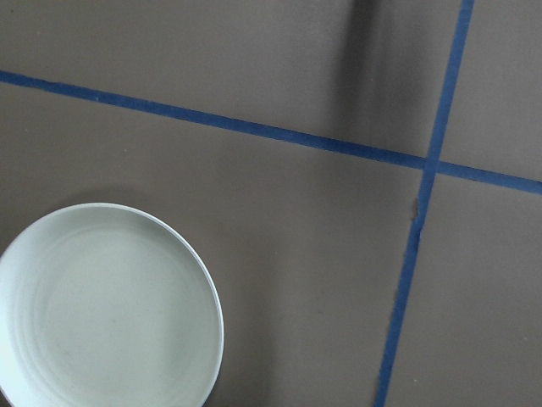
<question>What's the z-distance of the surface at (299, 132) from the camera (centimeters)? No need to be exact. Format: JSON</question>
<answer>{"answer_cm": 33}</answer>
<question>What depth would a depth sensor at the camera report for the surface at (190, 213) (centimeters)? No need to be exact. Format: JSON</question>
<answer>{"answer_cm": 34}</answer>
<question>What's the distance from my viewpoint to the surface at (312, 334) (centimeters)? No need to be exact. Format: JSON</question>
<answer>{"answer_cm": 34}</answer>
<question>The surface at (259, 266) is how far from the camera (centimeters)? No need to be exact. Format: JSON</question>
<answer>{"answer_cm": 34}</answer>
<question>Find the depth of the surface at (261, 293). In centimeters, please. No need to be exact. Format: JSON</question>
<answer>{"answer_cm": 34}</answer>
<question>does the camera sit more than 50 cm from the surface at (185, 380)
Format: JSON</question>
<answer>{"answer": false}</answer>
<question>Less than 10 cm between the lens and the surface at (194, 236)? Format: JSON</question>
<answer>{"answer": false}</answer>
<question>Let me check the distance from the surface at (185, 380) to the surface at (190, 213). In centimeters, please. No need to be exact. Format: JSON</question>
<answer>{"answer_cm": 14}</answer>
